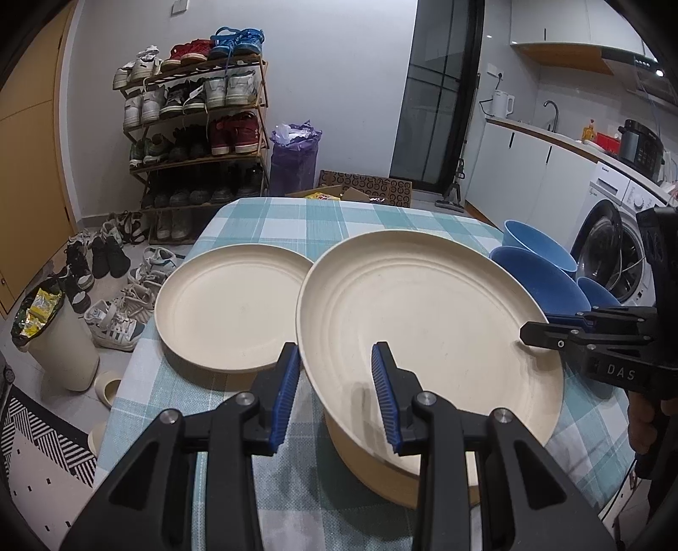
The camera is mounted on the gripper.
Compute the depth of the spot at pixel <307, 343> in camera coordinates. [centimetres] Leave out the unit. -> 14
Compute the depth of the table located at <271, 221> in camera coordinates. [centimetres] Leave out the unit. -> 47
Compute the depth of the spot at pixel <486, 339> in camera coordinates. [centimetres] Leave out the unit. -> 17
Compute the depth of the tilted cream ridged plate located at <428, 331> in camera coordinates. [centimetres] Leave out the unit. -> 17
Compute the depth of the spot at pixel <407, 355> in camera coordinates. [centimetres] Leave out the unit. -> 16
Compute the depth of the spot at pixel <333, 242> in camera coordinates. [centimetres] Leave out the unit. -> 42
